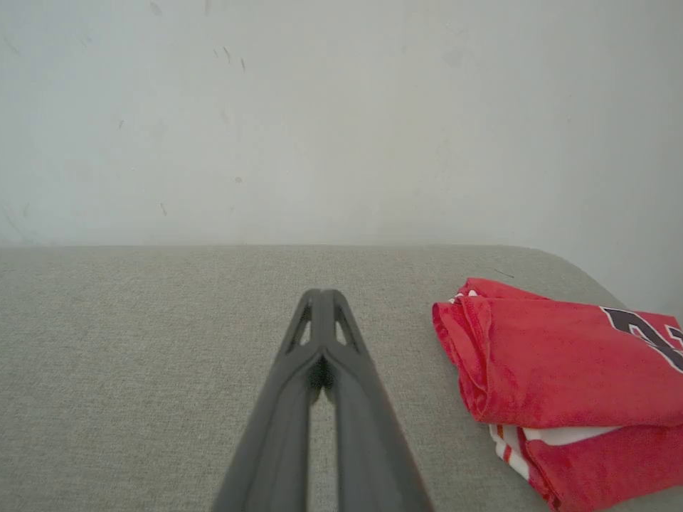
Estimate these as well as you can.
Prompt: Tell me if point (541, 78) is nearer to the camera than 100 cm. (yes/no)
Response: Yes

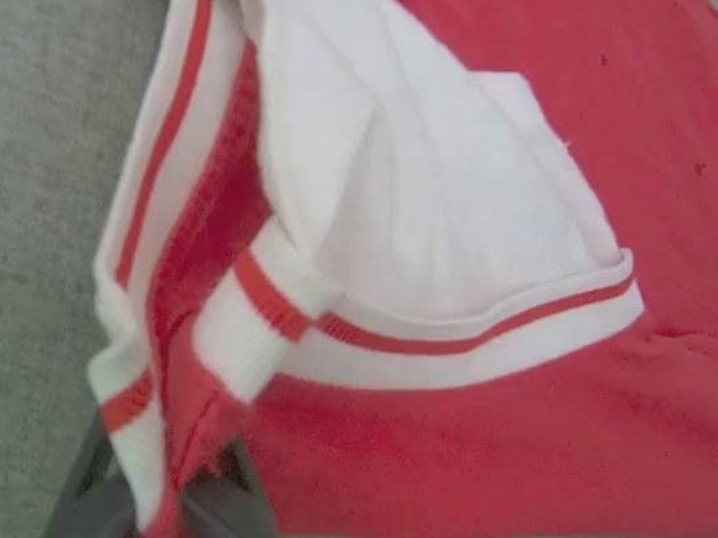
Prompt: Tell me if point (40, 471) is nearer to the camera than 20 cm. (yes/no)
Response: Yes

